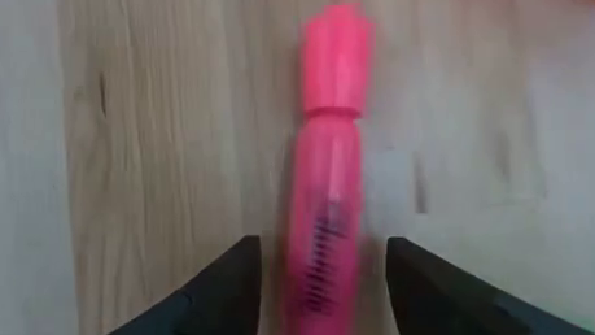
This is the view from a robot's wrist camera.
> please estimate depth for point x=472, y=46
4.9 in.
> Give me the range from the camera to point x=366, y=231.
4.5 in.
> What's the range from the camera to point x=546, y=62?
5.0 in.
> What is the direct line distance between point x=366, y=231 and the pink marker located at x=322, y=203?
0.8 in.
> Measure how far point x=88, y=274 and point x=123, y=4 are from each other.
2.8 in.
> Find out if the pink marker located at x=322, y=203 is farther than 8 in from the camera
No.
